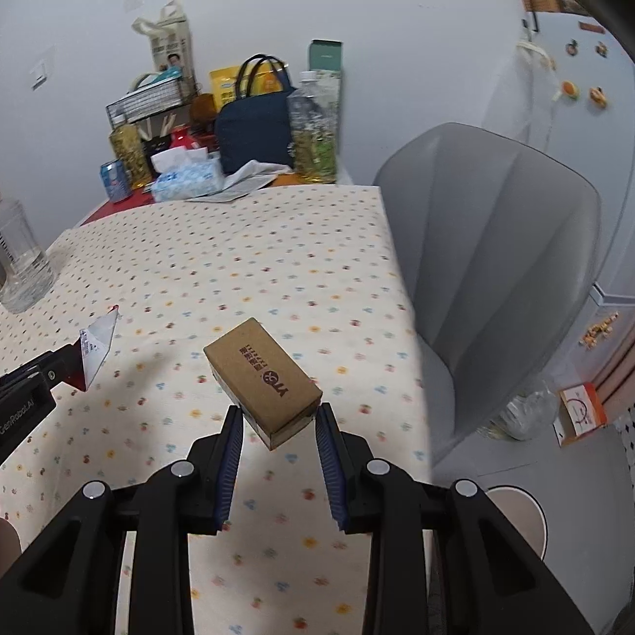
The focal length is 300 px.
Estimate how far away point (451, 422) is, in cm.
47.6
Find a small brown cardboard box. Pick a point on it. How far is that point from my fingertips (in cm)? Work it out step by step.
Where the fingertips would meet: at (279, 417), depth ≈ 12.9 cm
Small brown cardboard box: at (262, 380), depth ≈ 11.4 cm
Forward = object depth - fingertip depth = 11.4 - 12.9 = -1.5 cm
Right of the fingertips ≈ -0.7 cm
Down from the fingertips ≈ -1.9 cm
Distance = √(forward² + right² + down²) = √((-1.5)² + (-0.7)² + (-1.9)²) = 2.5 cm
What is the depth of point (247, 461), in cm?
19.2
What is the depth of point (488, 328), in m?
0.431
